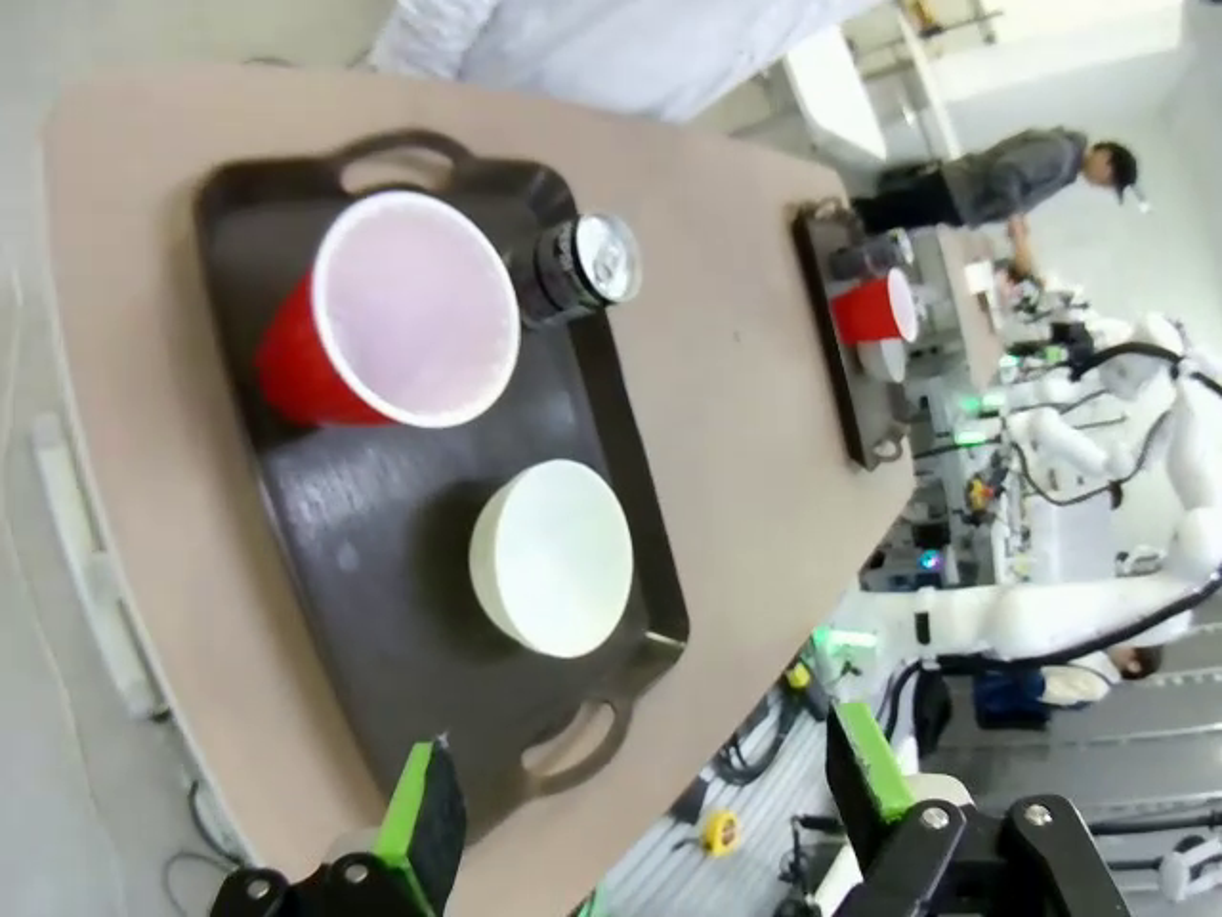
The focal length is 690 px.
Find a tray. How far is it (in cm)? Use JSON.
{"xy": [371, 505], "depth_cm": 37.7}
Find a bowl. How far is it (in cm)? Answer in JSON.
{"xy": [548, 562], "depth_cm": 39.4}
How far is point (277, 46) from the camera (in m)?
1.135
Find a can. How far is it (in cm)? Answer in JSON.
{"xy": [579, 268], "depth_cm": 34.0}
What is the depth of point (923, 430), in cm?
242.4
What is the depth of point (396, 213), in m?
0.274
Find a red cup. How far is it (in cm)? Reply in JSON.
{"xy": [875, 310], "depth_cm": 84.4}
